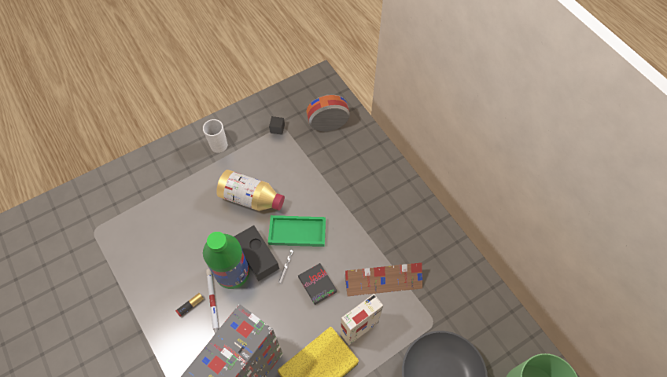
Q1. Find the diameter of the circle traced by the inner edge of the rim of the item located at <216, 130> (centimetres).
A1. 4

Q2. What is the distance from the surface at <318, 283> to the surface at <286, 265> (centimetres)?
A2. 7

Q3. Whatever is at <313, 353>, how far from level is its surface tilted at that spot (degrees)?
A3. 0

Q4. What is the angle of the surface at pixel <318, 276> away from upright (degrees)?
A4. 90

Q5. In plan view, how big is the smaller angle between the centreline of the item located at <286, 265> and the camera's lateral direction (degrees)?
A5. 73

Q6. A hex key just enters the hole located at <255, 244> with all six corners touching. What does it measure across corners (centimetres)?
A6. 2

